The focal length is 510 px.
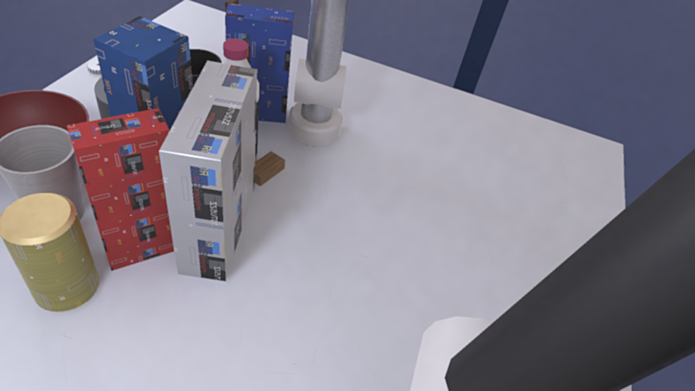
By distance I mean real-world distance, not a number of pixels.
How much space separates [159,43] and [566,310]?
1.619 feet

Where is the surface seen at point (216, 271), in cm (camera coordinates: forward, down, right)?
(59.0, 8.8, -15.1)

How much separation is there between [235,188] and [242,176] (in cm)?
3.7

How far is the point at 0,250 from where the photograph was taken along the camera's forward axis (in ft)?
1.930

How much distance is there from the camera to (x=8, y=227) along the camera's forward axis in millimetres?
467

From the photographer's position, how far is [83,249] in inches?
20.38

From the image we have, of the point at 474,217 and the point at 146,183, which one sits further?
the point at 474,217

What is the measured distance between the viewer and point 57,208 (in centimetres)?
49.1

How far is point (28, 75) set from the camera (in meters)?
2.236

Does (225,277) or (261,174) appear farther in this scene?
(261,174)

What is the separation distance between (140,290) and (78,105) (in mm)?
306

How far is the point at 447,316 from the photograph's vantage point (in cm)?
61.4

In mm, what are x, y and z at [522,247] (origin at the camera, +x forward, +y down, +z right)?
(712, 72, 244)

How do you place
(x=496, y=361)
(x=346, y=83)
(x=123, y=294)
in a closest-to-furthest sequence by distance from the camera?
(x=496, y=361)
(x=123, y=294)
(x=346, y=83)

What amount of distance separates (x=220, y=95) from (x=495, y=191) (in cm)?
45.1

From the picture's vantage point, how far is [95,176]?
490 mm

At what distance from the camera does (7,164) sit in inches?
22.60
